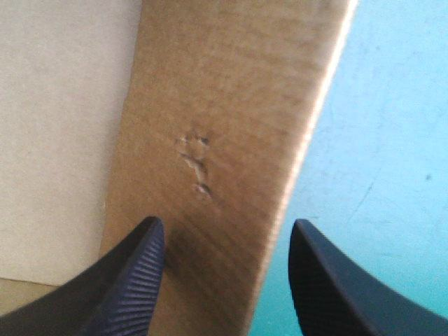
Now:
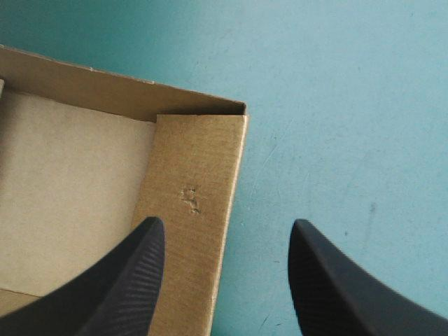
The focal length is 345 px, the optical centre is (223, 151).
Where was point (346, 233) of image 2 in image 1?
[428, 176]
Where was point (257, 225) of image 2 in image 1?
hidden
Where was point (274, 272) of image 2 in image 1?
hidden
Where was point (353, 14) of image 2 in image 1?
out of view
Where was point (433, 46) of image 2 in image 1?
out of view
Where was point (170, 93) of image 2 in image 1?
out of view
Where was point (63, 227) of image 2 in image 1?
out of view
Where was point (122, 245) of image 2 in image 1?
on the gripper
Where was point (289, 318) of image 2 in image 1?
hidden
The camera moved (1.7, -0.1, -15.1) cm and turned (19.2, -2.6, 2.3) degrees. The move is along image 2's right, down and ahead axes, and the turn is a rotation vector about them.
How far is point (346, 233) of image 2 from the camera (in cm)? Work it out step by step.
Same point in image 1: (428, 176)
Lens distortion: small
Without the rotation = (428, 176) rotated by (-19.2, 2.6, -2.3) degrees = (472, 293)
Shift in x = 472 - 346 = 126 px
Pixels from centre = 472 - 223 = 249 px
Depth = (focal length · move right - pixels from centre · move ahead) / shift = (345 · 1.7 - 249 · (-15.1)) / 126 = (586.5 - (-3759.9)) / 126 = 4346.4 / 126 = 34.5 cm
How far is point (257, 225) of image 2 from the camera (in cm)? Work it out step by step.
Same point in image 1: hidden, so can't triangulate
Depth ≈ 34.1 cm
